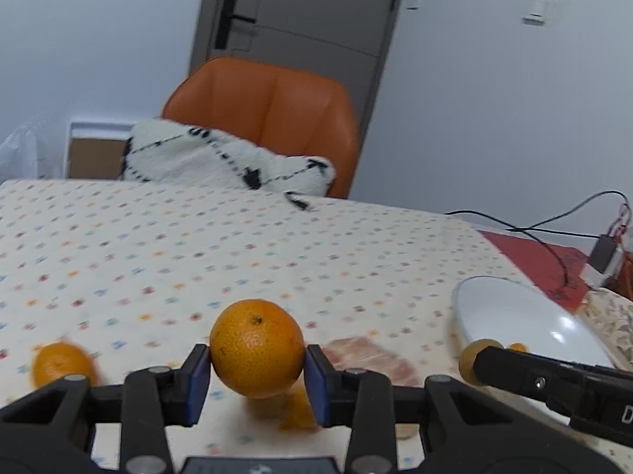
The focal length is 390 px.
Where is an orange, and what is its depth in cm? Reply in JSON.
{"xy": [256, 340], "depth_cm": 13.4}
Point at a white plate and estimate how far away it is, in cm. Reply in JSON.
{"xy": [503, 310], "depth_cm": 33.3}
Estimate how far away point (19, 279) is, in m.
0.263
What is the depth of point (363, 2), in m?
1.397
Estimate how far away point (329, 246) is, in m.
0.411
